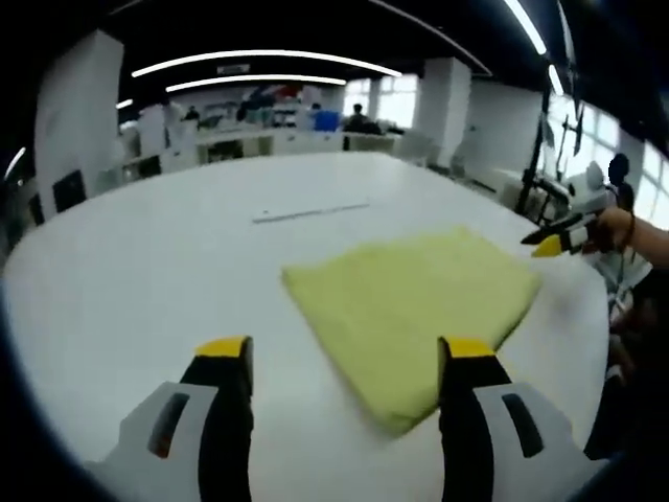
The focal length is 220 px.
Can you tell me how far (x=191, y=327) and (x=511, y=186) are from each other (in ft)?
7.42

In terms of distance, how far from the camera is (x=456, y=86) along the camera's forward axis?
3088 millimetres

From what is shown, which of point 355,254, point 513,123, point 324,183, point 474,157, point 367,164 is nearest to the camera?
point 355,254

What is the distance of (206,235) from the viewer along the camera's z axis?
0.31m

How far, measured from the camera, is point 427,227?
39.5 cm

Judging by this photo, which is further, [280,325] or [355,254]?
[355,254]

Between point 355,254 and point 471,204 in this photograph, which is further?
point 471,204

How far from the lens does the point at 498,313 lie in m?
0.22

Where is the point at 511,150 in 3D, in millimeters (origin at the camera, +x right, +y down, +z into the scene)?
(3348, -1920, 3167)

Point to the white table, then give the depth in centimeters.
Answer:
(157, 261), 24.4 centimeters

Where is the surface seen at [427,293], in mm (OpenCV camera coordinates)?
(98, 54, 243)

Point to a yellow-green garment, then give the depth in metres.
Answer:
[418,298], 0.235 metres

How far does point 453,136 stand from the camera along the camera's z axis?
140.92 inches

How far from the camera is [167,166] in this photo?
1.46 metres

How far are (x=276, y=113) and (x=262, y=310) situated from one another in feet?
19.09

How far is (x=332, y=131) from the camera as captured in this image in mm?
2328

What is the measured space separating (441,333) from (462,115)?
482.8 cm

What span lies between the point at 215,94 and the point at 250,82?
1019mm

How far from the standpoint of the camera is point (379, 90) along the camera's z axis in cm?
501.5
